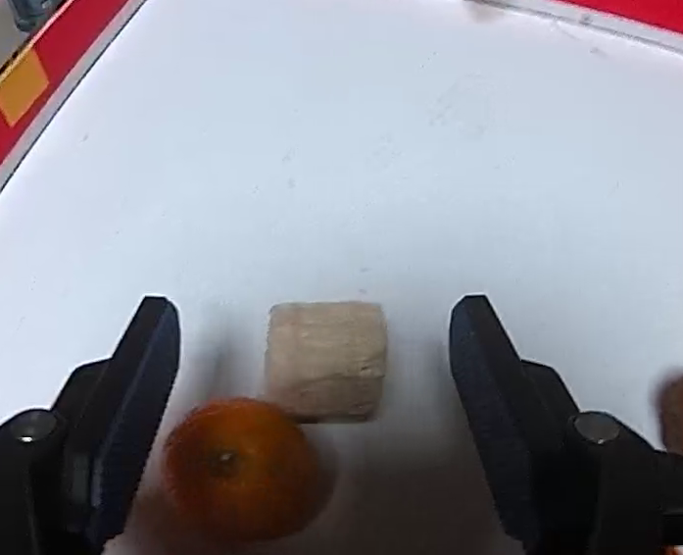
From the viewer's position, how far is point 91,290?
0.540 feet

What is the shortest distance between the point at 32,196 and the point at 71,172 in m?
0.016

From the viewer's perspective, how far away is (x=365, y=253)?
17.2 cm

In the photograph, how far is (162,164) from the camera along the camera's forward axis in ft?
0.614

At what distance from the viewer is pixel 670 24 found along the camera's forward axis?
0.708ft

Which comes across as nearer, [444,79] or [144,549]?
[144,549]

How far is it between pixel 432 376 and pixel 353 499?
0.038 m

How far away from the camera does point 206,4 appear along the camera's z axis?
0.753 feet

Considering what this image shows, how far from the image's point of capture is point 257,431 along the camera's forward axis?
119 mm

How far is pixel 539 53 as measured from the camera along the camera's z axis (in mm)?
218

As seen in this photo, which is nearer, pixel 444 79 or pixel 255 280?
pixel 255 280

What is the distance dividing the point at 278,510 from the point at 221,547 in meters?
0.026

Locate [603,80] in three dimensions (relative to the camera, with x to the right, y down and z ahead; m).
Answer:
(0.104, -0.073, 0.211)

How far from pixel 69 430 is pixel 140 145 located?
0.438 feet

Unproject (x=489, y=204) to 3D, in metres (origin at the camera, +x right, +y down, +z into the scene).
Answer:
(0.046, -0.021, 0.181)

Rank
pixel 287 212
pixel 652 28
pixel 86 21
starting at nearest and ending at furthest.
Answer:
1. pixel 287 212
2. pixel 86 21
3. pixel 652 28

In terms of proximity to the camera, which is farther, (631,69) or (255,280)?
(631,69)

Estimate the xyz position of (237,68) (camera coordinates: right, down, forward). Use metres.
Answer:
(-0.038, -0.076, 0.210)

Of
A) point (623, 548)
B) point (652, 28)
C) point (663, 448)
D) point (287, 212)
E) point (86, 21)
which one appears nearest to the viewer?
point (623, 548)

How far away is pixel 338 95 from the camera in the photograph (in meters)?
0.204

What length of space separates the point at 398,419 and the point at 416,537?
0.031m

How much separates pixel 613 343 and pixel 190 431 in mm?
113

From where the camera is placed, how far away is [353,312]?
13.4 cm
